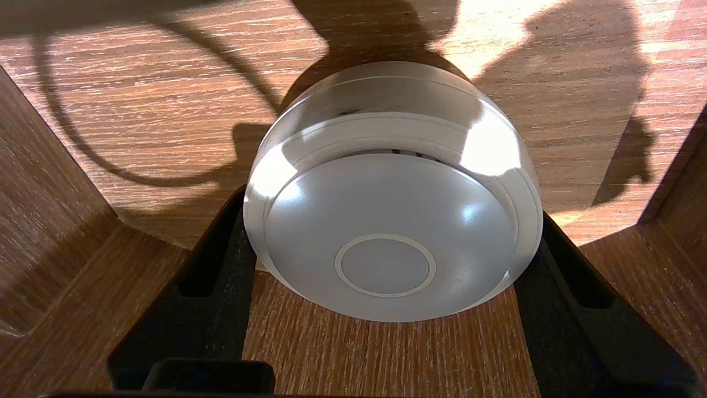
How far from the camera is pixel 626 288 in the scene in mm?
144

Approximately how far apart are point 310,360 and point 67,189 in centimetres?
13.7

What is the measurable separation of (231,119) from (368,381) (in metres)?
0.129

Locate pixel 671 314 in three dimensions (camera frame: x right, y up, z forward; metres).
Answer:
(0.115, -0.041, 0.130)

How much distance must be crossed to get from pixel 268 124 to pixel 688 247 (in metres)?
0.169

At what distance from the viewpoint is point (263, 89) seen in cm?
13.5

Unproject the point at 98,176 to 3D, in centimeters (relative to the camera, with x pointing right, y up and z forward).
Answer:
(-12.3, 1.2, 17.2)

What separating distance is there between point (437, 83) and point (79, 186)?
17.0 cm

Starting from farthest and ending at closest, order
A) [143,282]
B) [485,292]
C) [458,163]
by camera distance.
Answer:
1. [143,282]
2. [485,292]
3. [458,163]

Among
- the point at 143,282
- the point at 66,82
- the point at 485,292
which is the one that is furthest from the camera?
the point at 143,282

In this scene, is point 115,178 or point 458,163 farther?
point 115,178

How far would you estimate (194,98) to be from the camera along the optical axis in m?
0.141

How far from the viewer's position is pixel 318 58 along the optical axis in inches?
4.92

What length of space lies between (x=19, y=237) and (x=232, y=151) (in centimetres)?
9.0

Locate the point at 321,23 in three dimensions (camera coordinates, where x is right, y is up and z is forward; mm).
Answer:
(-11, 58, 117)

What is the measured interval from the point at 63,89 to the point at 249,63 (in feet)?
0.266

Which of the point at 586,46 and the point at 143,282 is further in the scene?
the point at 143,282

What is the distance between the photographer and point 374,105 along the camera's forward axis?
8.8cm

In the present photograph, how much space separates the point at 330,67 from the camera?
12.6 centimetres

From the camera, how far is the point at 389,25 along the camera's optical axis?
0.379 ft

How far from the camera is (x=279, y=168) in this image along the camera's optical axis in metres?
0.094

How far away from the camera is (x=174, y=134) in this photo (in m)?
0.152

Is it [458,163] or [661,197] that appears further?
[661,197]
